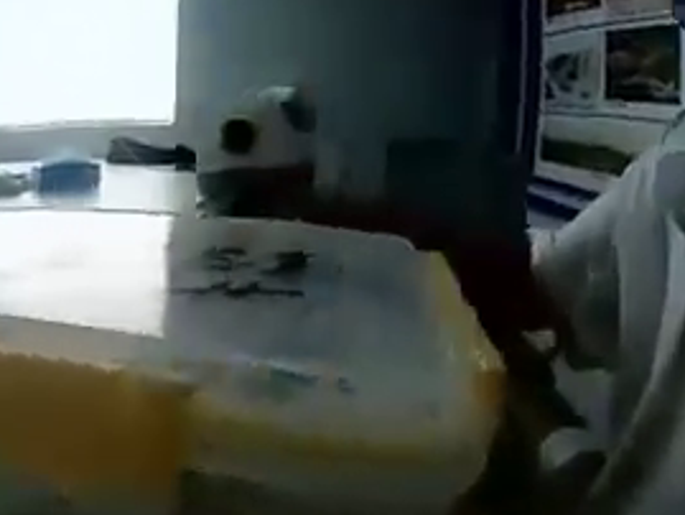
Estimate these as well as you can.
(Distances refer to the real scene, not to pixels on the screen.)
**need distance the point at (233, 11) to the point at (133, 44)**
Close to 51.6 cm.

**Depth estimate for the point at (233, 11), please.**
Close to 245.0 cm.

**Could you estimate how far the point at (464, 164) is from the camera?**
Looks like 276.2 cm.

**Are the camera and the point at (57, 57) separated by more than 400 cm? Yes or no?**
No

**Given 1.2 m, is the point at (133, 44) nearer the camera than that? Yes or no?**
No

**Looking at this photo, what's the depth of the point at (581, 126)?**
Close to 235.7 cm.

